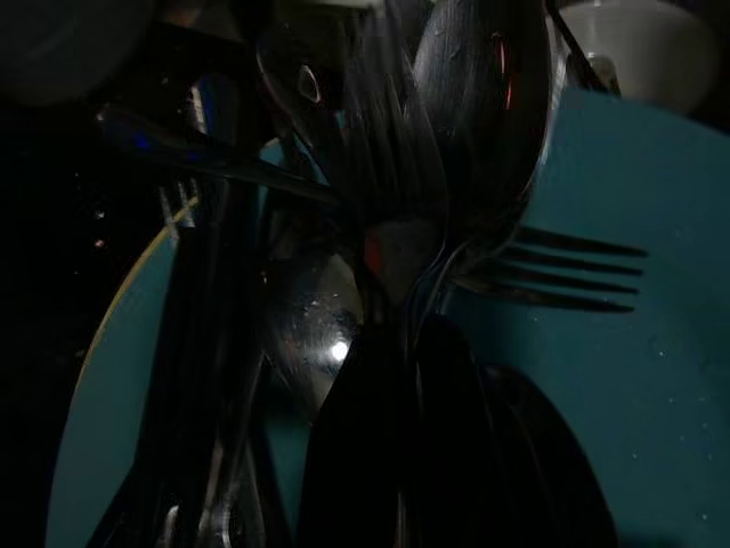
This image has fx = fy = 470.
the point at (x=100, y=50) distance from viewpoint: 24.3 centimeters.
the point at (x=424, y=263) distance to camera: 11.1 centimeters.
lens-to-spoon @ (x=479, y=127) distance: 11.5 centimeters.
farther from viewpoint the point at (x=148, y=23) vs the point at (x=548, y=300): The point at (x=148, y=23).
